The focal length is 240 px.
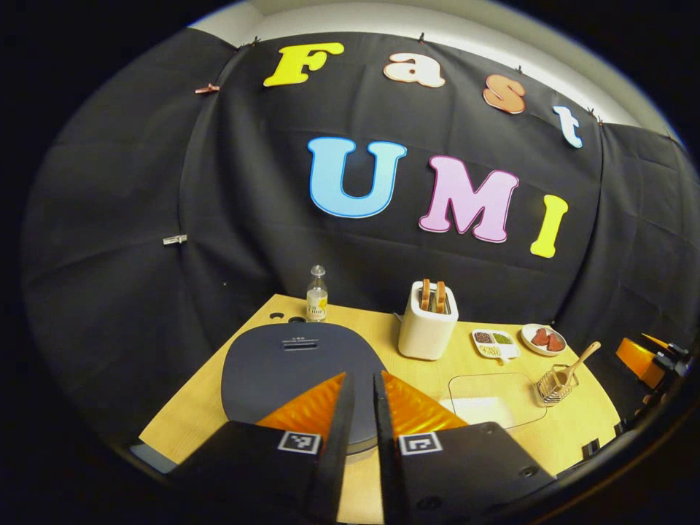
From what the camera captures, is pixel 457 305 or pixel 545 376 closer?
pixel 545 376

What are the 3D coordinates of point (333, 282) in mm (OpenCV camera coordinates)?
(-61, 83, 847)

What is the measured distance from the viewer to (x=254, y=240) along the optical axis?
0.82 m

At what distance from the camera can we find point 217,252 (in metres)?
0.83

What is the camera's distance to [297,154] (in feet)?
2.39

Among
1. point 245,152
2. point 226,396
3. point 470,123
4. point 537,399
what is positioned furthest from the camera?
point 245,152

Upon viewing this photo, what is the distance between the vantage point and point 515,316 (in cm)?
80.5

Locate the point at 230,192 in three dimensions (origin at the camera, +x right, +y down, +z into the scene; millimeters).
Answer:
(-461, -302, 777)

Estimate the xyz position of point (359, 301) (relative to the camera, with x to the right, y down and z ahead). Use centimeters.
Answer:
(3.3, 16.6, 86.0)

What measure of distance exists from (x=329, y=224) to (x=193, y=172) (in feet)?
2.05

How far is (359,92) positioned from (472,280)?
896 mm

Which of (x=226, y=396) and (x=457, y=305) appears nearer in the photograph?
(x=226, y=396)

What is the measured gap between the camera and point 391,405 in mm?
94

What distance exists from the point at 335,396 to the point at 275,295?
2.703 ft

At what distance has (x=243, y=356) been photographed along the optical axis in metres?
0.29

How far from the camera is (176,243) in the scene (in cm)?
73.3

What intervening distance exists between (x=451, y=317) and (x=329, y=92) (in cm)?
92.6

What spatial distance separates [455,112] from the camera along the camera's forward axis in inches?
23.40

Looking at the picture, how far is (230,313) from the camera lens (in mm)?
929

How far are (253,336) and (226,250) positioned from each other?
0.63m

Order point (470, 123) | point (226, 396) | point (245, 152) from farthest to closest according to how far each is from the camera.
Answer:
point (245, 152), point (470, 123), point (226, 396)

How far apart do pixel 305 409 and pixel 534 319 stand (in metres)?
1.15

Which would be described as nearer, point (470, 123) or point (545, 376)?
point (545, 376)
